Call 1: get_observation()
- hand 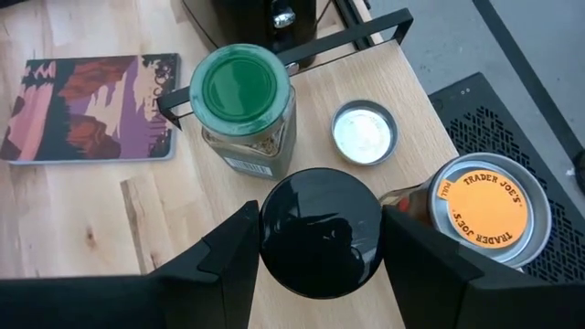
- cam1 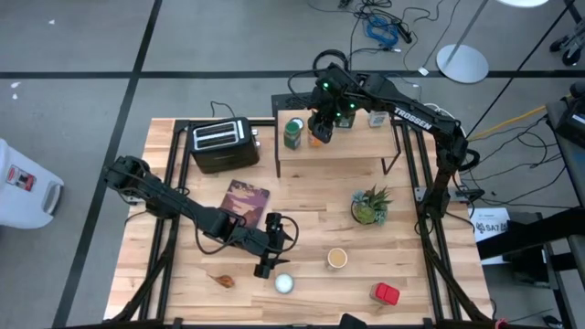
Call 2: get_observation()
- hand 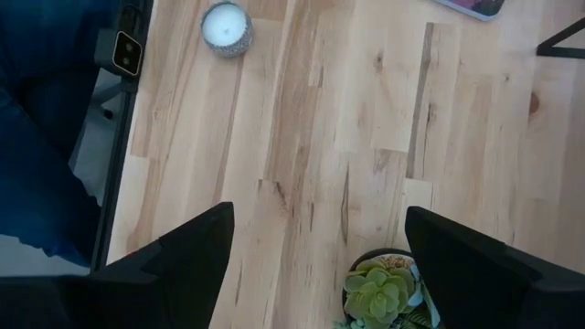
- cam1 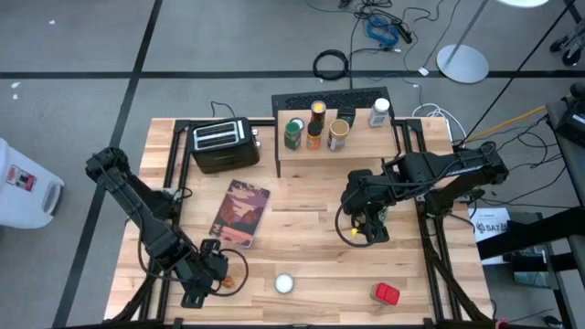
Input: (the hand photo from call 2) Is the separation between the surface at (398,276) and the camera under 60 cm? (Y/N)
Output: Y.
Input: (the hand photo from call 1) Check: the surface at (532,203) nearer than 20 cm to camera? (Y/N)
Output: Y.
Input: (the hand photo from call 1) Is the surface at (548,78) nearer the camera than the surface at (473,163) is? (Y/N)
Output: N.
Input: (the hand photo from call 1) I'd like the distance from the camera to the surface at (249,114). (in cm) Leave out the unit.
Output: 12.5
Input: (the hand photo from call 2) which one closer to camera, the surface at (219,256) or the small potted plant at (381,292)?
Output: surface at (219,256)
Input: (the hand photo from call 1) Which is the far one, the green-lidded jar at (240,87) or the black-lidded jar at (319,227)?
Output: green-lidded jar
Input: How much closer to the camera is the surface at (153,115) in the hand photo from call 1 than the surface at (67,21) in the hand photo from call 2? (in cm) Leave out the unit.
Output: 20.1
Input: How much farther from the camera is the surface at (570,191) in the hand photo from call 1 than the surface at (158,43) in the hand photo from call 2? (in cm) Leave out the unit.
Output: 71.1
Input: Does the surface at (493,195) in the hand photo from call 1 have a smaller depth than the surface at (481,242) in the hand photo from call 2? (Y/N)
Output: N.
